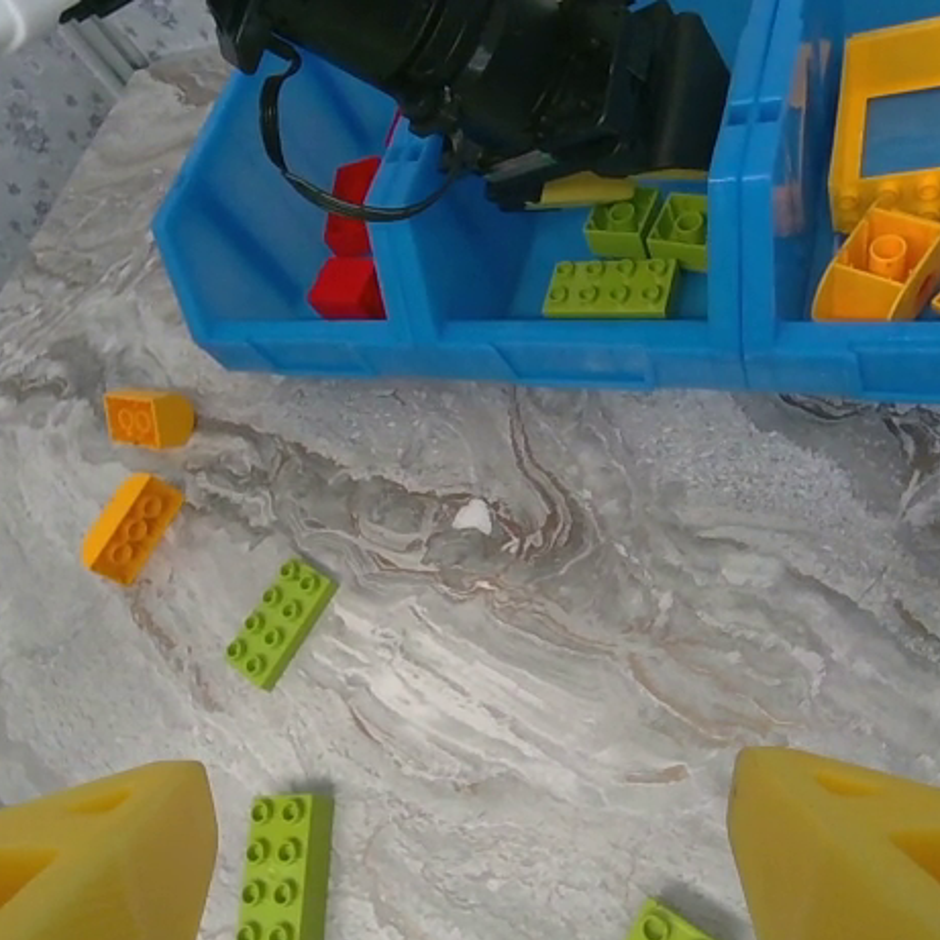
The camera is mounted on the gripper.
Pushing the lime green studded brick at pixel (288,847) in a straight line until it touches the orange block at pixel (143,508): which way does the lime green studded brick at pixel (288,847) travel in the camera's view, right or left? Left
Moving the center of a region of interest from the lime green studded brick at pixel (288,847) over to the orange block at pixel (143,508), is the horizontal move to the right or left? Left
